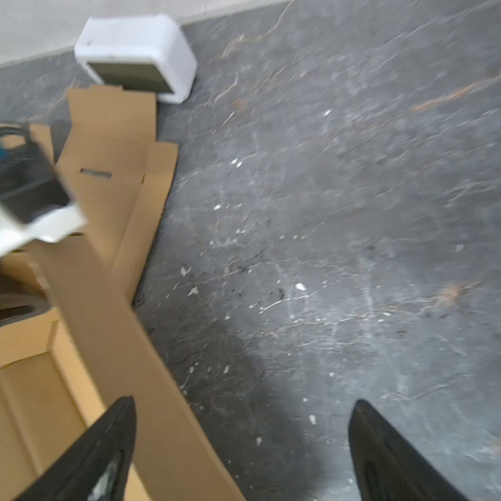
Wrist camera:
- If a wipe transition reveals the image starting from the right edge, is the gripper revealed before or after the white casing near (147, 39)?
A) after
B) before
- B)
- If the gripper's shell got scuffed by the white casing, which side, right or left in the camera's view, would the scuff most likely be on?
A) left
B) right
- A)
